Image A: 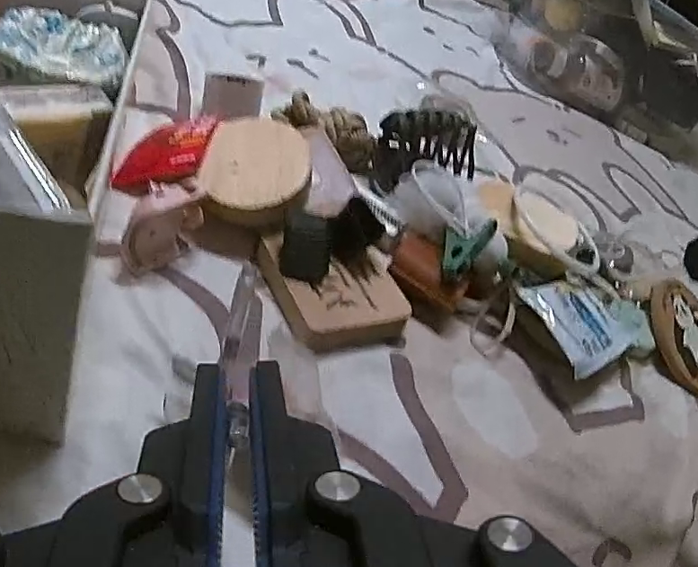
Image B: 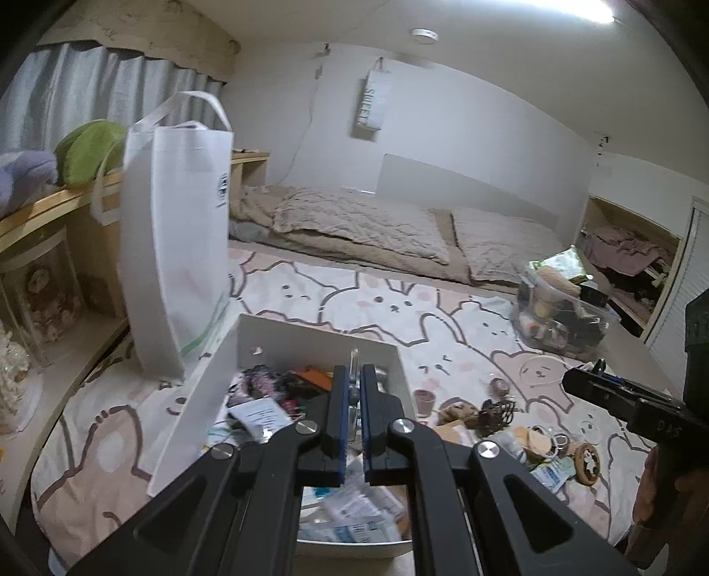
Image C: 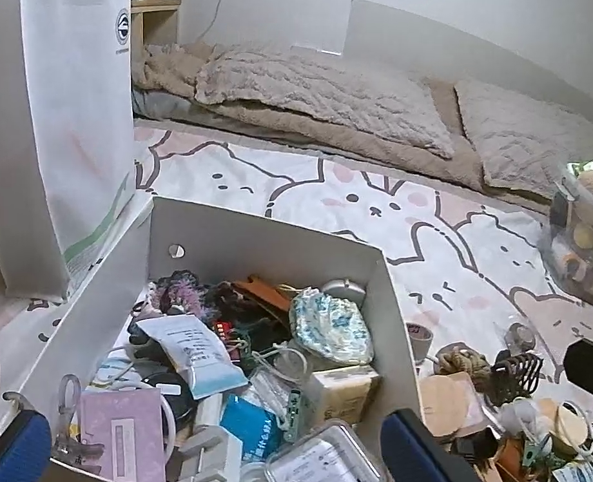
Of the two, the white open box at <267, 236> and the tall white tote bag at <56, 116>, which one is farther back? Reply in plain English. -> It's the white open box.
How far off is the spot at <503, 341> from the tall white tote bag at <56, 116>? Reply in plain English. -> About 62.5 centimeters apart.
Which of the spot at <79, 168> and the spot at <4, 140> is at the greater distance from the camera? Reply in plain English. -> I'd go with the spot at <79, 168>.
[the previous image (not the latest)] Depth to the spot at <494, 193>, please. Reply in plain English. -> About 123.6 centimeters.
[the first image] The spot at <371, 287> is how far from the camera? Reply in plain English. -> Depth: 29.4 centimeters.
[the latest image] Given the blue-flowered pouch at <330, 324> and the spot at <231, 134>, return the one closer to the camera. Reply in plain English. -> The blue-flowered pouch at <330, 324> is closer.
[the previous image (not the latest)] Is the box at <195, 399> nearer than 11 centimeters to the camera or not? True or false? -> false
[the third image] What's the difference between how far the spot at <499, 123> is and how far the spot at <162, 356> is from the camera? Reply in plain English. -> Just about 72.4 centimeters.
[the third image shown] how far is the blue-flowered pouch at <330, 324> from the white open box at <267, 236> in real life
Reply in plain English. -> Best guess: 11.6 centimeters.
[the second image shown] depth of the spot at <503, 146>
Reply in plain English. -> Around 109.6 centimeters.
